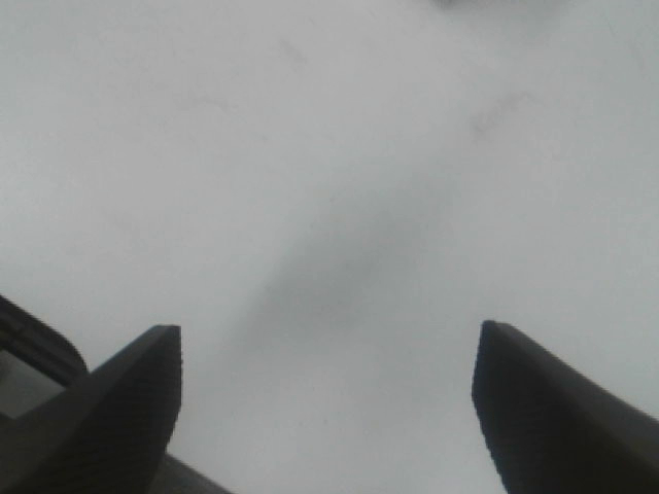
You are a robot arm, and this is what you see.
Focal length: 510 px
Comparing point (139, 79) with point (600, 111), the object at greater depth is point (600, 111).
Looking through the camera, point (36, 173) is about two hundred eighty millimetres away.
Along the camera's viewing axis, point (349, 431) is three hundred twenty-three millimetres out.
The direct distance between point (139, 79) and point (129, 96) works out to eleven millimetres.
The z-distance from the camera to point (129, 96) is two hundred ninety-five millimetres.
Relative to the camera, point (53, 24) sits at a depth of two hundred ninety millimetres.
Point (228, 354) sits three hundred four millimetres from the camera.
